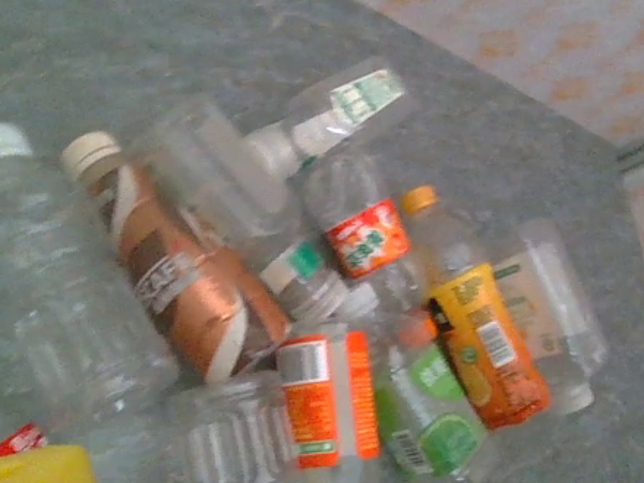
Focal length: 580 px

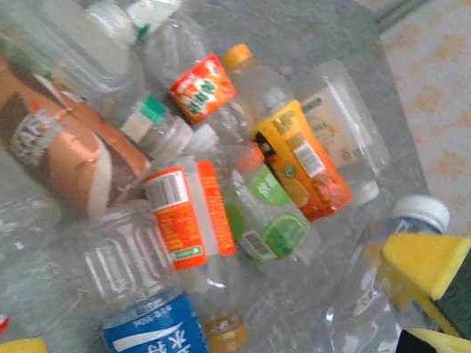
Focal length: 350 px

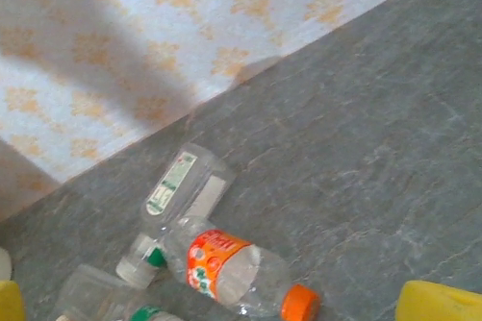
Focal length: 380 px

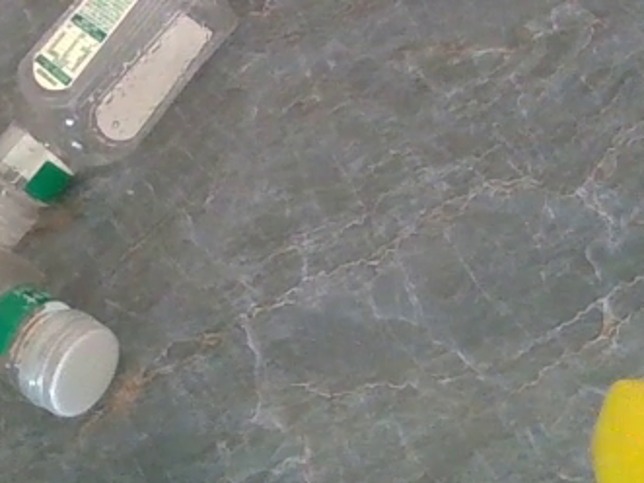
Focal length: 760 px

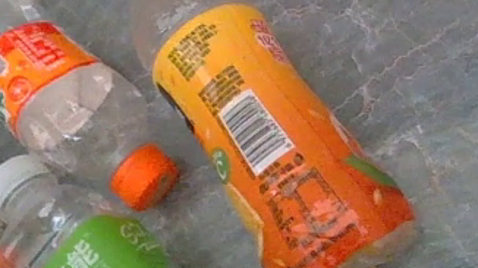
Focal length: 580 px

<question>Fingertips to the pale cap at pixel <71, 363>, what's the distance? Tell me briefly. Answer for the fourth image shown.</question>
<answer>The gap is 0.220 m.</answer>
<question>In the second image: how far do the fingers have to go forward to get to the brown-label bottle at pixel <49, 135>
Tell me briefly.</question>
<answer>The brown-label bottle at pixel <49, 135> is 0.148 m ahead.</answer>
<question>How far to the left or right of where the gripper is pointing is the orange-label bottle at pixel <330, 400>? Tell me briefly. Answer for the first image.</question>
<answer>Should be 0.025 m left.</answer>
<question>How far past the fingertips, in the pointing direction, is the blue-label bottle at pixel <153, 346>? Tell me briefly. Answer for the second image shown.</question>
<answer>That'd be 0.090 m.</answer>
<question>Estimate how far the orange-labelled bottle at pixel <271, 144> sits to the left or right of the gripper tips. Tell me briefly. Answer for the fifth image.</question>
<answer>Probably 0.010 m right.</answer>
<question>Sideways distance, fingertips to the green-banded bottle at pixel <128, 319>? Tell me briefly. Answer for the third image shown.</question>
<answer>Should be 0.075 m left.</answer>
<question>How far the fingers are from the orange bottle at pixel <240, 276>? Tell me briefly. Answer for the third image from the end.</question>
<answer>My estimate: 0.224 m.</answer>
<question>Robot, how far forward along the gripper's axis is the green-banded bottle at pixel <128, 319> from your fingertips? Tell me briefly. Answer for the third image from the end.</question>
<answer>Close to 0.177 m.</answer>
